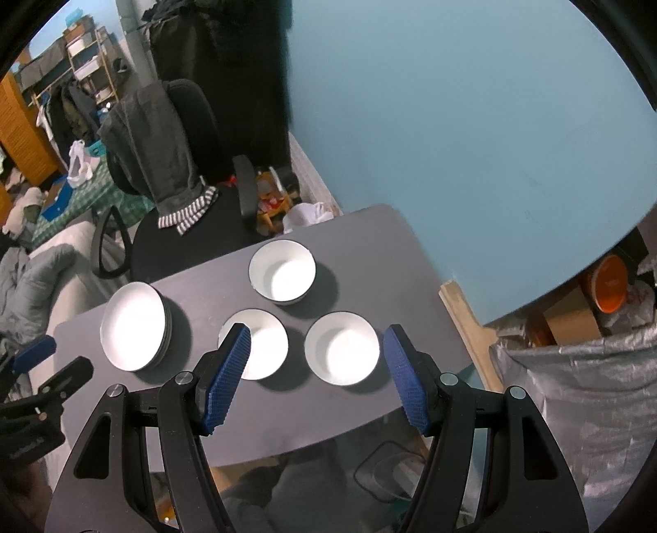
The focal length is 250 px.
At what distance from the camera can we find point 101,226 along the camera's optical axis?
23.56 inches

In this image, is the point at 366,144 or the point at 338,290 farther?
the point at 366,144

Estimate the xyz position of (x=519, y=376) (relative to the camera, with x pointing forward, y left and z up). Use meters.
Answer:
(0.292, -0.336, -0.183)

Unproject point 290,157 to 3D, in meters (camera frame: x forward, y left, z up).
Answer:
(1.221, 0.142, 0.565)

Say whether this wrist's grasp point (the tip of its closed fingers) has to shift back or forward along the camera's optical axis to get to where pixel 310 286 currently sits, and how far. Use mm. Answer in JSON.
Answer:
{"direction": "forward", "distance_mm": 255}

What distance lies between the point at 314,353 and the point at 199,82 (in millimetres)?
983

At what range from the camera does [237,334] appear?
0.340ft

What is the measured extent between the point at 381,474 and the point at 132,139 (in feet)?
5.127

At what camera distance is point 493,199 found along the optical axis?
0.266 meters

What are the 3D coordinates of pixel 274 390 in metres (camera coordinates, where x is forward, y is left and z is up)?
(0.367, 0.069, -0.200)

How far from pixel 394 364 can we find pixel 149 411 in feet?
0.318

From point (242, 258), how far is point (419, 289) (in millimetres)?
339

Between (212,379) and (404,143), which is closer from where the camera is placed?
(212,379)

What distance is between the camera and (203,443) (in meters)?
0.318

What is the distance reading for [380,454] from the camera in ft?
2.692

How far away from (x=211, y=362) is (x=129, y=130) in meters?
0.867

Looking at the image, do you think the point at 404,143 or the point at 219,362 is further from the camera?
the point at 404,143

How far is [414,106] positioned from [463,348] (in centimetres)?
42.6

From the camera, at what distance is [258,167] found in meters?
1.202

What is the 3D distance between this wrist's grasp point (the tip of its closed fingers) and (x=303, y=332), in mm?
291

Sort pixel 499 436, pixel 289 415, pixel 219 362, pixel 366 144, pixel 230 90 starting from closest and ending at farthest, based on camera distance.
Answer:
pixel 499 436 → pixel 219 362 → pixel 289 415 → pixel 366 144 → pixel 230 90

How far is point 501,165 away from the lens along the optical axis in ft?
0.760

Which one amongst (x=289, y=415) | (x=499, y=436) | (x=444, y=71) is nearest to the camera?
(x=499, y=436)

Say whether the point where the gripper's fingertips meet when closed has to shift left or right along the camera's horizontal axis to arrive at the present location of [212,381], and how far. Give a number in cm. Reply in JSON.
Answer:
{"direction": "left", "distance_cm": 3.7}

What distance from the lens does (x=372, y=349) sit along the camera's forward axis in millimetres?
354

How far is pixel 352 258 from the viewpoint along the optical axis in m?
0.471

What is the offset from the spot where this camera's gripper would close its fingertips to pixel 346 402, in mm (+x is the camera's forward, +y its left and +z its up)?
(229, -45, -179)
